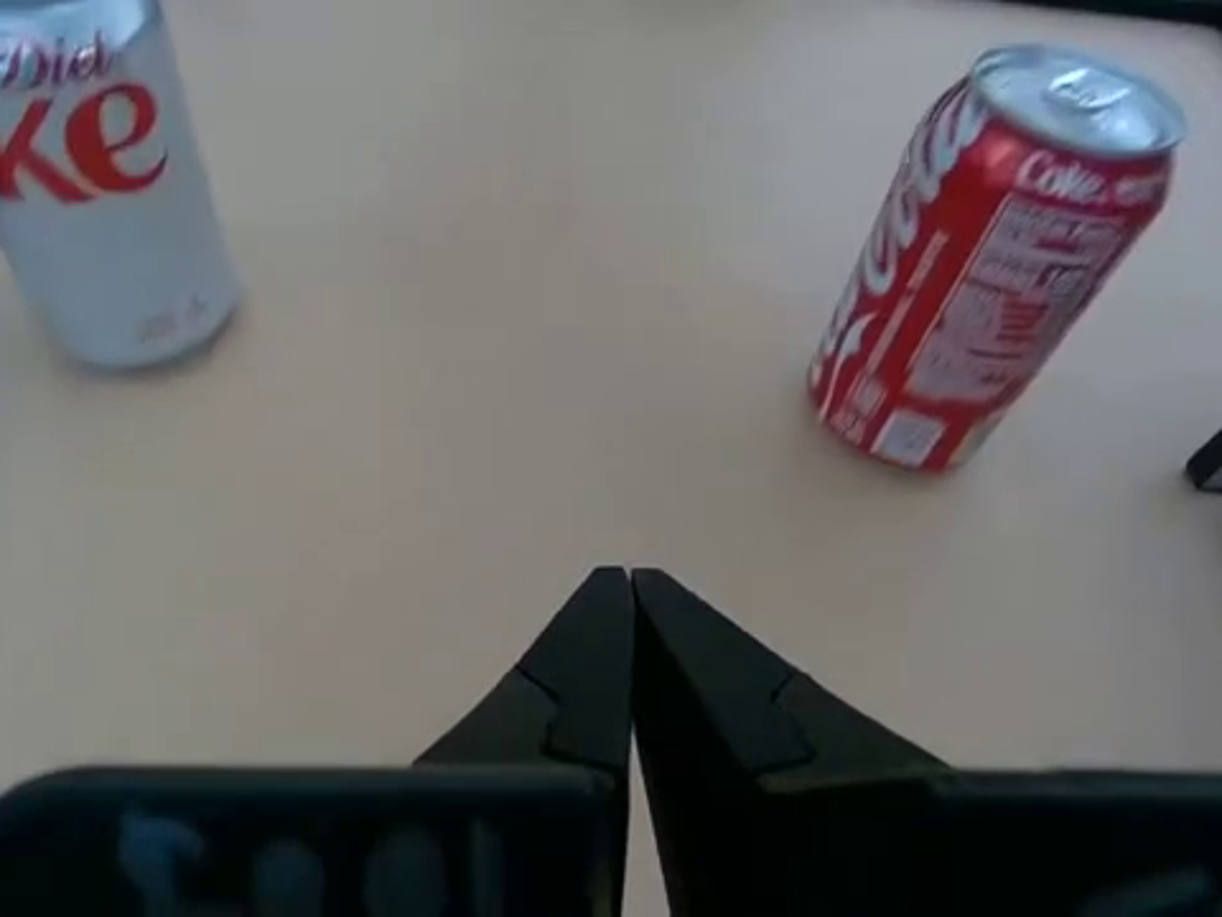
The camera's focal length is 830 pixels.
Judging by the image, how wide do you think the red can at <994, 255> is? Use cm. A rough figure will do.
It's about 6 cm across.

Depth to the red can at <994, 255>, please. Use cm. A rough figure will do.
Close to 22 cm.

